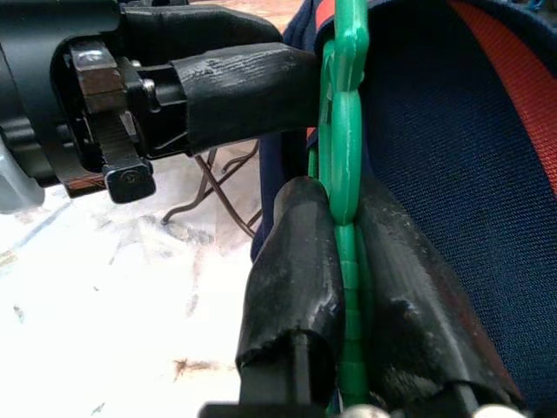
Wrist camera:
Prompt: quick q: the spot at pixel [128, 366] under 60cm from the cam?
[A] No
[B] Yes
Response: [A]

Prompt: Range to the spot at pixel [66, 164]?
[A] 9.5cm
[B] 14.3cm
Response: [A]

Prompt: Depth to the spot at pixel [63, 148], please.
[A] 17.8cm
[B] 9.3cm
Response: [B]

